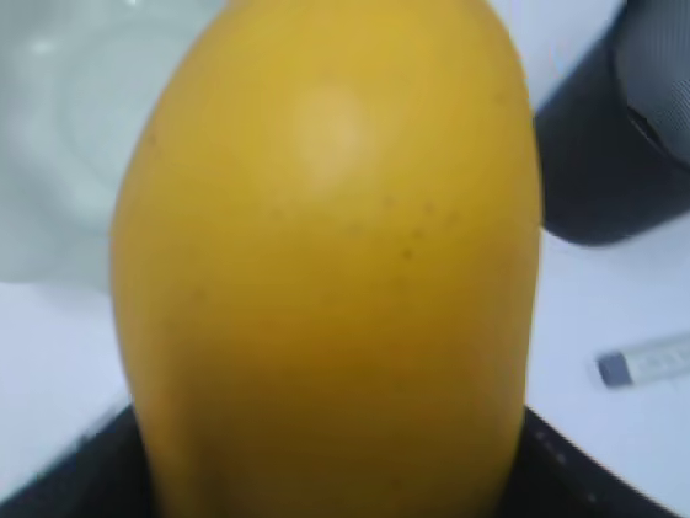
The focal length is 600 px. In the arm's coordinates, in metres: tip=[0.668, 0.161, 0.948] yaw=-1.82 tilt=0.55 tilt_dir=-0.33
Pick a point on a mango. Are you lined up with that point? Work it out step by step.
Mango: at (332, 297)
Spot straight below the gripper: (324, 433)
Gap right in the image ≈ -0.003 m
Gap up in the image ≈ 0.019 m
Image right, in the arm's axes = (cos(yaw), sin(yaw)) = (cos(-1.82), sin(-1.82)) = (-0.247, -0.969)
Image up, in the arm's axes = (-sin(yaw), cos(yaw)) = (0.969, -0.247)
Move = gap right × image right + gap up × image up = -0.003 × (-0.247, -0.969) + 0.019 × (0.969, -0.247) = (0.019, -0.002) m
New position = tip + move = (0.668, 0.161) + (0.019, -0.002) = (0.687, 0.159) m
Distance to move = √(0.019² + (-0.002)²) = 0.019 m
Lined up (within 0.02 m)? 0.019 < 0.02, so yes
